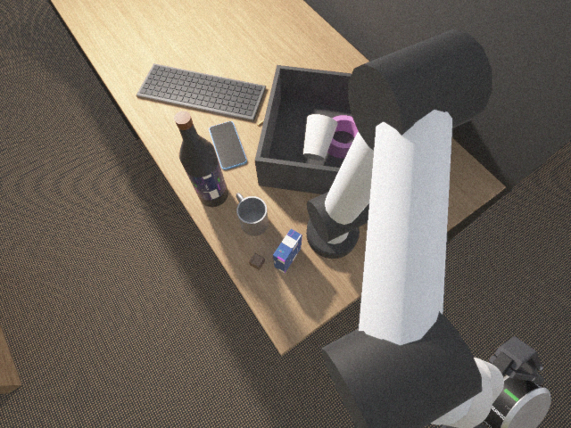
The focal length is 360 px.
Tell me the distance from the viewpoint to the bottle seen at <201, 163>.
~739 millimetres.
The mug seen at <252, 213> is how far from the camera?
~902 millimetres.
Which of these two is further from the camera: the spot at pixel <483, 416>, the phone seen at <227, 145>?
The phone seen at <227, 145>.
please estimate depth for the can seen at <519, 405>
~424 millimetres.
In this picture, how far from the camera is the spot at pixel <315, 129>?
~876 millimetres.
